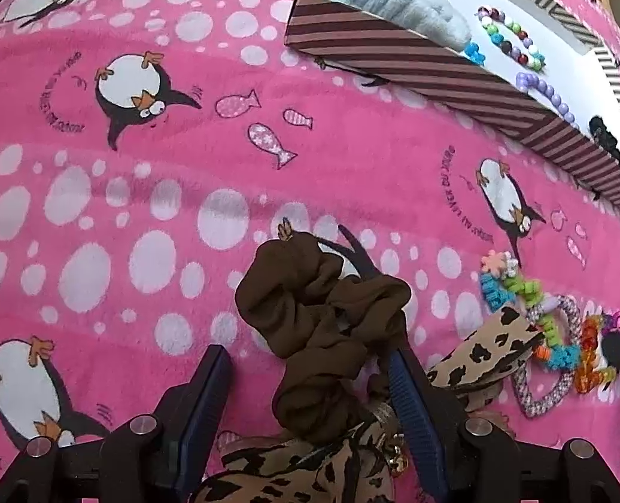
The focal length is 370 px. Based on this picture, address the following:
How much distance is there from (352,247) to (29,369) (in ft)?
0.423

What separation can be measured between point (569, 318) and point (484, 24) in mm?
228

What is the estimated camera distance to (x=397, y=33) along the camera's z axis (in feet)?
0.471

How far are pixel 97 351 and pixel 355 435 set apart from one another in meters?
0.088

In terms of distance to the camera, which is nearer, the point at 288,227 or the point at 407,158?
the point at 288,227

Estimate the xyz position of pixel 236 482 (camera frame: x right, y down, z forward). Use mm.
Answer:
(-21, 66, 89)

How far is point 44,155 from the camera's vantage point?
11.5 centimetres

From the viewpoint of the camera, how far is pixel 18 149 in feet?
0.368

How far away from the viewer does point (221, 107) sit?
14.5 cm

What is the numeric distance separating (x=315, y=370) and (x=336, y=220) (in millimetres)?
63

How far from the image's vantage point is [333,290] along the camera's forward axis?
0.380ft

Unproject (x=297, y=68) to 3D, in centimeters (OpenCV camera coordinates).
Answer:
(-0.6, -8.9, 16.3)

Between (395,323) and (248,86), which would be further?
(248,86)

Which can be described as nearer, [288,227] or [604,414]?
[288,227]

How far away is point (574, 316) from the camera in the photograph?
0.163 m

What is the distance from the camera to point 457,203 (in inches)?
6.50

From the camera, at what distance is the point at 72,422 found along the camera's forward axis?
3.74 inches

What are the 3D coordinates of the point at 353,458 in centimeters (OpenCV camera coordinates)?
(1.3, 5.9, 9.3)

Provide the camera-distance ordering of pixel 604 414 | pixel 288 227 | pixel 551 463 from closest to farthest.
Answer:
1. pixel 551 463
2. pixel 288 227
3. pixel 604 414

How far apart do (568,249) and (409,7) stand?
164mm

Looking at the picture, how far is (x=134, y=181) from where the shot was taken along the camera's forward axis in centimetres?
12.4

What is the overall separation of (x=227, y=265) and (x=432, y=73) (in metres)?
0.135

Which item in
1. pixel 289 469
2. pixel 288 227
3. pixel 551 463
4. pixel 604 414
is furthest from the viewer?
pixel 604 414
